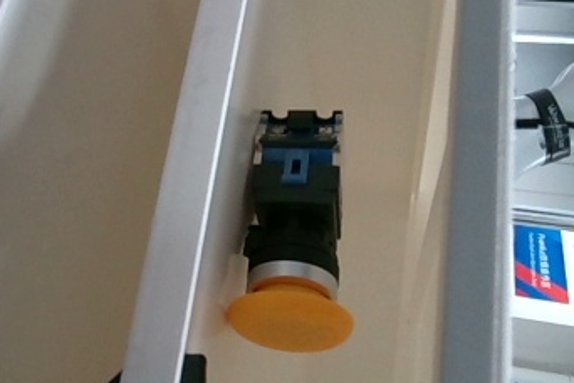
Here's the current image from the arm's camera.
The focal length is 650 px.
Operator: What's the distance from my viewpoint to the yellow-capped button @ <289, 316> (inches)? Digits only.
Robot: 7.7
